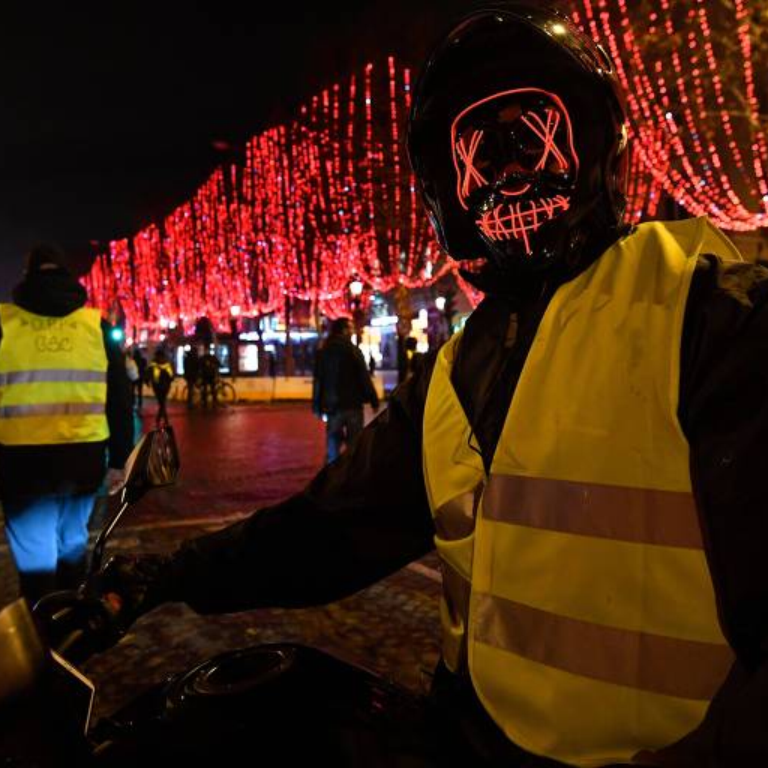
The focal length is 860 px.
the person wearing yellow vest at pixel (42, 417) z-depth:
13.2 feet.
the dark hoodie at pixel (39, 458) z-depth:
13.1 feet.
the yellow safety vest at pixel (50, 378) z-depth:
13.3 feet.
